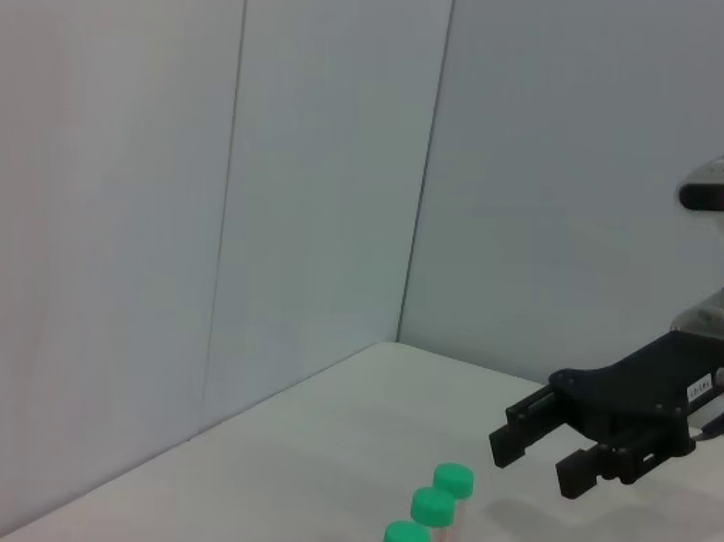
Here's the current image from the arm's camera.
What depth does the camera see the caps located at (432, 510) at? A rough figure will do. 41 centimetres.
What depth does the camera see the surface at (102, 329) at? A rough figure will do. 58 centimetres.
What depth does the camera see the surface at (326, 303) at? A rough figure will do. 87 centimetres.
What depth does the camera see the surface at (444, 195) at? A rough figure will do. 102 centimetres.
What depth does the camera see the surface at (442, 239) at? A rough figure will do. 103 centimetres.
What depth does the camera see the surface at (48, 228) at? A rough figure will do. 51 centimetres.
